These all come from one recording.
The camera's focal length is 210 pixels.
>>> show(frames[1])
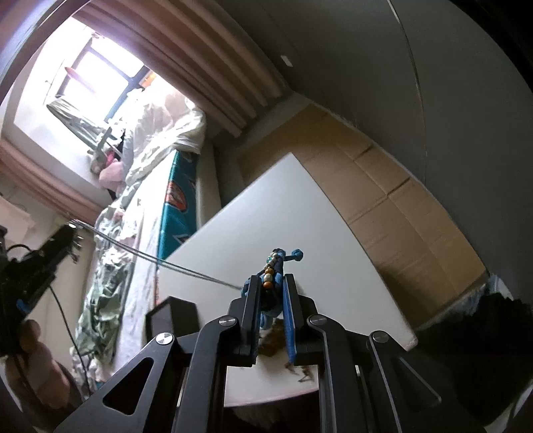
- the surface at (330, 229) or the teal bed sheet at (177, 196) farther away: The teal bed sheet at (177, 196).
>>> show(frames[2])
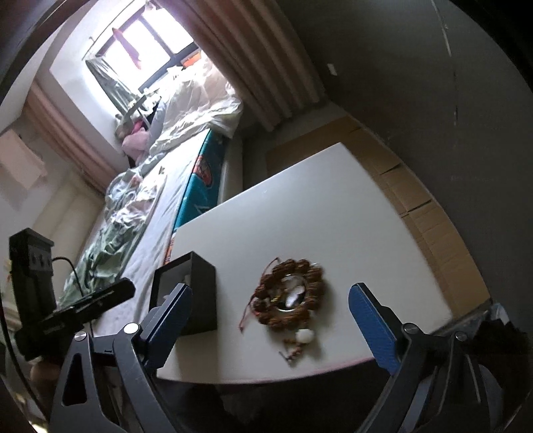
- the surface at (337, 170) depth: 32.8 centimeters.
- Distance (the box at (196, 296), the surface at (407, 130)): 87.2 centimeters.
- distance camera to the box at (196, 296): 26.6 centimeters.
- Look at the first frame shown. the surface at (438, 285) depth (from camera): 43.7 centimeters.
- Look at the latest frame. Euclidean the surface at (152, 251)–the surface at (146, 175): 97.0 centimeters.
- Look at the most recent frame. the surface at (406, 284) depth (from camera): 17.7 centimeters.
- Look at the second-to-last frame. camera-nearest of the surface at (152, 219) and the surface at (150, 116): The surface at (152, 219).
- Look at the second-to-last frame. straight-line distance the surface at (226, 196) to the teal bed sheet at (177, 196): 51.7 centimeters.
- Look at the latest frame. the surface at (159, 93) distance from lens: 177.5 centimeters.
